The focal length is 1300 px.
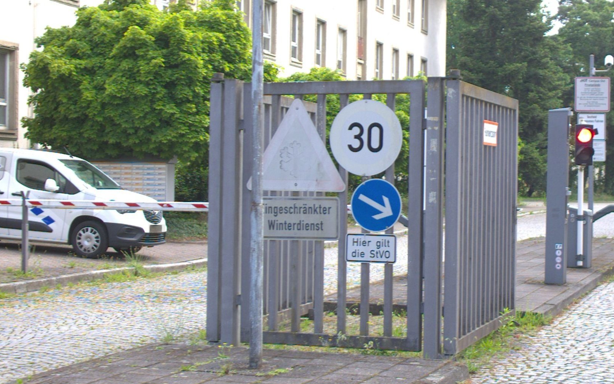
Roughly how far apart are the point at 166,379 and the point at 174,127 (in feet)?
59.7

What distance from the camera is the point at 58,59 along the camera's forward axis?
86.2 ft

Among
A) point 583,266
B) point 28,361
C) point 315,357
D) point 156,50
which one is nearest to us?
point 315,357

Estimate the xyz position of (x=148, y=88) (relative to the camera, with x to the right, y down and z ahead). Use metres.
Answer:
(-3.17, -2.05, 25.97)

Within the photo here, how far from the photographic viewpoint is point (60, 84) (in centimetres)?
2778

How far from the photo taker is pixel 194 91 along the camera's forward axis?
86.2ft

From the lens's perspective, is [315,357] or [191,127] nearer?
[315,357]

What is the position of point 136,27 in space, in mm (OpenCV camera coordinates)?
(-3506, -3375, 26850)

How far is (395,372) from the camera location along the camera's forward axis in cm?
936

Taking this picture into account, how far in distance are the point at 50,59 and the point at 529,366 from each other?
18.1 meters

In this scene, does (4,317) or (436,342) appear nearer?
(436,342)

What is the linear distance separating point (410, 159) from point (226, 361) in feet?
7.02

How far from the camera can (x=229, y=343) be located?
424 inches

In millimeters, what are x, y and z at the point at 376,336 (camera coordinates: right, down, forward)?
(641, 1319, 11949)

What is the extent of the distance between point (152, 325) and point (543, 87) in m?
57.5

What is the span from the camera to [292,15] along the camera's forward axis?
48.1 m

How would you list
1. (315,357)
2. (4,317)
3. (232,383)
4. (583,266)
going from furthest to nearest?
1. (583,266)
2. (4,317)
3. (315,357)
4. (232,383)

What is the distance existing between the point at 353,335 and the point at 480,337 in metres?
1.70

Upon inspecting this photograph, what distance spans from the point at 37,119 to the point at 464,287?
20.7 meters

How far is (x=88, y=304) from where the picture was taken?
15.6 meters

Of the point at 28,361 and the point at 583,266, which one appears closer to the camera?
the point at 28,361

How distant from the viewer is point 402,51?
62.2m

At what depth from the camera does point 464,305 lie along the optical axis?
9.99 m
